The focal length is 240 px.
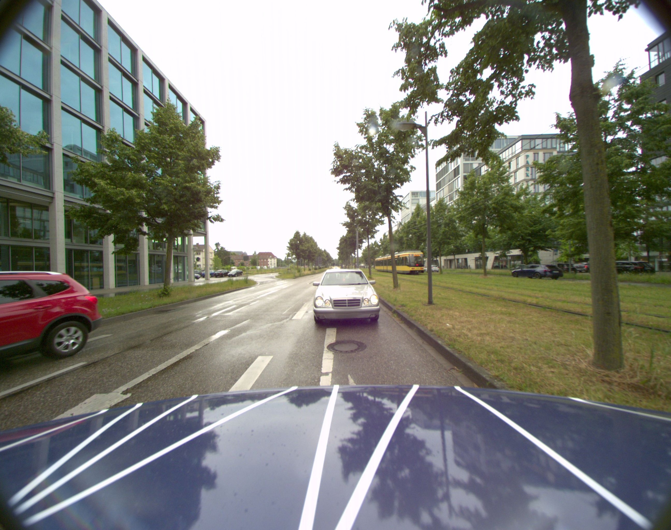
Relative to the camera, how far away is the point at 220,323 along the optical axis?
7391 millimetres

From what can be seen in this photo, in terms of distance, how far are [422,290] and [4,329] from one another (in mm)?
14298

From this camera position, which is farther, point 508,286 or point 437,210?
point 437,210

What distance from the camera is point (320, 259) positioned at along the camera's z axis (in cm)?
7756

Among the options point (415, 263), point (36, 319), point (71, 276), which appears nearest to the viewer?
point (36, 319)

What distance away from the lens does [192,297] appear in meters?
12.8

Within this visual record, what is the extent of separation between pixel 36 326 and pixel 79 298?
0.91 metres

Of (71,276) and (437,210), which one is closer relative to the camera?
(71,276)

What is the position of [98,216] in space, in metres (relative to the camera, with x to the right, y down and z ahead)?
(-11.52, -2.45, 11.40)

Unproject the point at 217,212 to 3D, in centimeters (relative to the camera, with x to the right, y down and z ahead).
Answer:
(-760, -354, 1503)

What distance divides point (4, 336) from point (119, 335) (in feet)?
10.2

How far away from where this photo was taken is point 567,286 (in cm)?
1444

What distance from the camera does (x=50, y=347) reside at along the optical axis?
4191mm

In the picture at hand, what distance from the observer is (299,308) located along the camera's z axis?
31.2ft

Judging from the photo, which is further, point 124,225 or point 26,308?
point 124,225

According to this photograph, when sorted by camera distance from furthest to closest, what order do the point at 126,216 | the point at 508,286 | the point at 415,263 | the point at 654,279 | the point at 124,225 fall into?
the point at 415,263 → the point at 654,279 → the point at 508,286 → the point at 126,216 → the point at 124,225

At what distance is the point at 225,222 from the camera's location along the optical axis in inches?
613

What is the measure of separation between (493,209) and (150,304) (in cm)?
2476

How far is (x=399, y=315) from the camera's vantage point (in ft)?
23.3

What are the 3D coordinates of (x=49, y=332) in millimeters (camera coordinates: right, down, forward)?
(-5059, 1138, 4150)

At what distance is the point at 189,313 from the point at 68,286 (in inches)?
197

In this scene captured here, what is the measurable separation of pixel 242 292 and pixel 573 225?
29.4 meters

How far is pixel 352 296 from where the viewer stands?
653 cm
